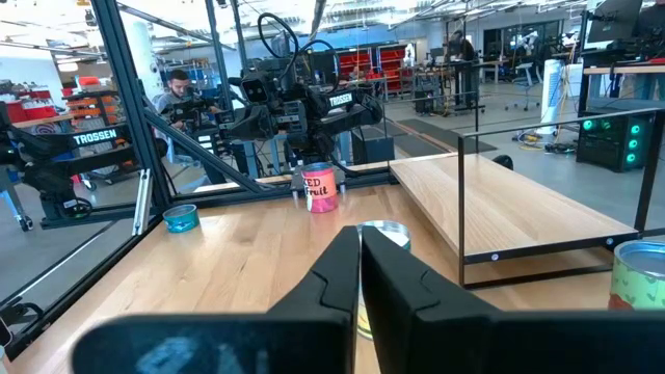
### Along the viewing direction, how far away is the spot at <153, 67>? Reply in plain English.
Relative to the camera, the spot at <153, 67> sits at a depth of 12.8 feet.

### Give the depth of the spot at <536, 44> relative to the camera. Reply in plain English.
From where the picture was taken, the spot at <536, 44> is about 14.9 feet away.

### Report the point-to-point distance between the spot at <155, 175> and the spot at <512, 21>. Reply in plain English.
The straight-line distance between the spot at <155, 175> and the spot at <512, 21> is 17.3 feet.

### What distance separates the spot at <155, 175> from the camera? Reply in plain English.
From the look of it, the spot at <155, 175> is 2.5 feet from the camera.

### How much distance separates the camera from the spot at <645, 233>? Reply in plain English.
The estimated depth of the spot at <645, 233> from the camera is 1.2 feet.

